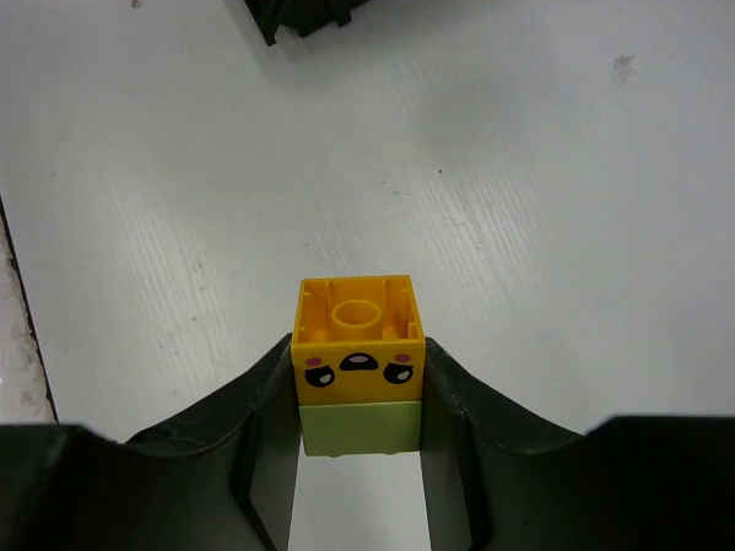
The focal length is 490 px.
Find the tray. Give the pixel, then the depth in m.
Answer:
(302, 4), 0.311 m

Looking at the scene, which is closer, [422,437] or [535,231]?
[422,437]

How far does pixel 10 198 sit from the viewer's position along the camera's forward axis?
0.338 m

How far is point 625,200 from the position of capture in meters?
0.311

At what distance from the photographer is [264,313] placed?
0.312 m

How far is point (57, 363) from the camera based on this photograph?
1.032 ft

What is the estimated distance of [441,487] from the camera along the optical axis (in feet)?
0.322

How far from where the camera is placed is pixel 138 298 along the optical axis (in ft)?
1.046

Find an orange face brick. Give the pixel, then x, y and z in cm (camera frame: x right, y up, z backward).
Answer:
(357,335), at (-0.2, -1.5, -12.1)

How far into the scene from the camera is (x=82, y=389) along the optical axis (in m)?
0.310

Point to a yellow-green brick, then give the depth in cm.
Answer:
(360, 427), 12.8 cm

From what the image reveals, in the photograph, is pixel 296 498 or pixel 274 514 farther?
pixel 296 498

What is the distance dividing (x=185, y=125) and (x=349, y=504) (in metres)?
0.275

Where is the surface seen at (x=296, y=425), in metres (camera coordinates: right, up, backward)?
(-0.018, -0.039, -0.125)

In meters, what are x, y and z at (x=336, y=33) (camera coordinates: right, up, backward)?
(-0.022, 0.173, -0.344)

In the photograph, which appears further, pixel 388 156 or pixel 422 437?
pixel 388 156

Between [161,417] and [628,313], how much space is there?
300 mm

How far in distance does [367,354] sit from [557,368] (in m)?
0.217

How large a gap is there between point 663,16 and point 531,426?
0.369m

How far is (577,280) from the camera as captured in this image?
0.997 feet
